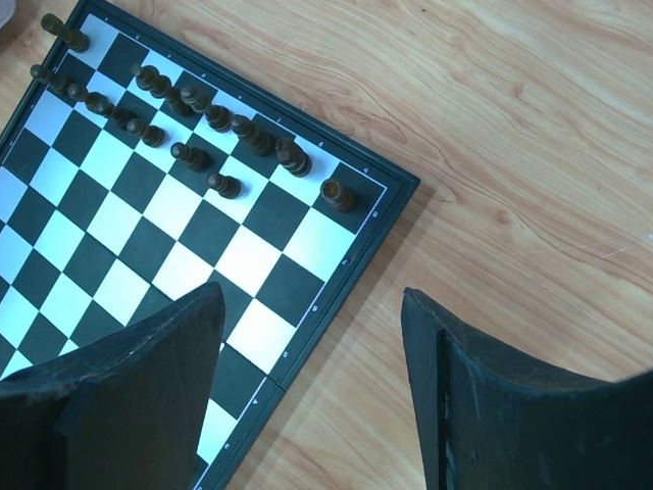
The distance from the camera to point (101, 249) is 32.4 cm.
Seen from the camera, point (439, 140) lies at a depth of 29.0 cm.
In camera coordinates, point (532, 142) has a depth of 27.5 cm.
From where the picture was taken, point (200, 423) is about 12.5 cm away.
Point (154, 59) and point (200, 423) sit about 29.5 cm from each other.
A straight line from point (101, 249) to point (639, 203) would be 36.0 cm long.
